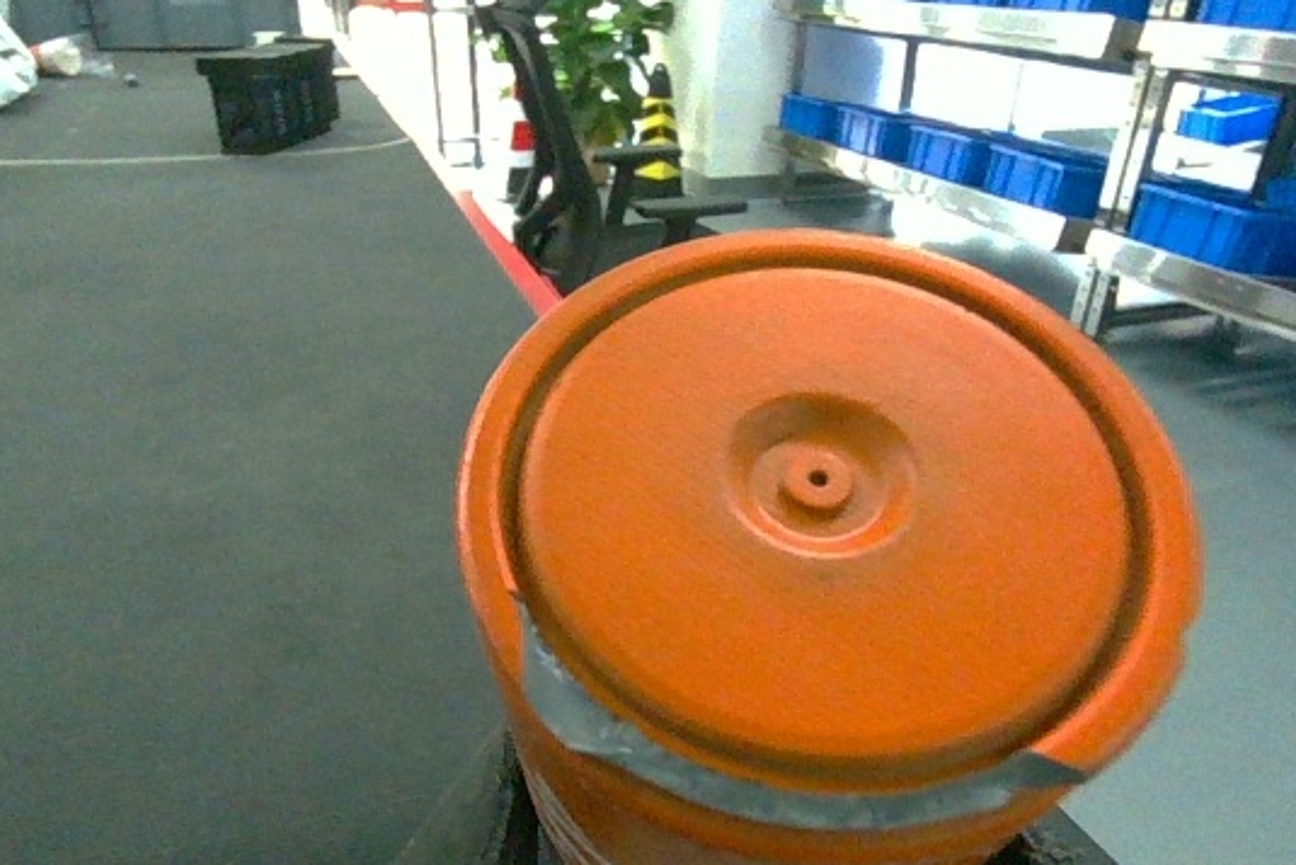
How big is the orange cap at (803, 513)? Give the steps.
Actual size ~ 4.5 cm
Opposite edges: (500, 544), (1180, 475)
Size in pixels = sqrt((1180 - 500)**2 + (544 - 475)**2) = 683 px
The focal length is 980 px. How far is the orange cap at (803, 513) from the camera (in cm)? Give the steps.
Distance from the camera = focal length * actual size / size in pixels = 980 * 4.5 / 683 = 6.5 cm
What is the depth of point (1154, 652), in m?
0.062
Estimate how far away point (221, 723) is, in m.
0.408
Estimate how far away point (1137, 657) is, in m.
0.061
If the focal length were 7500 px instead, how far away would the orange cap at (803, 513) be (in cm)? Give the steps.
Distance from the camera = focal length * actual size / size in pixels = 7500 * 4.5 / 683 = 49.4 cm
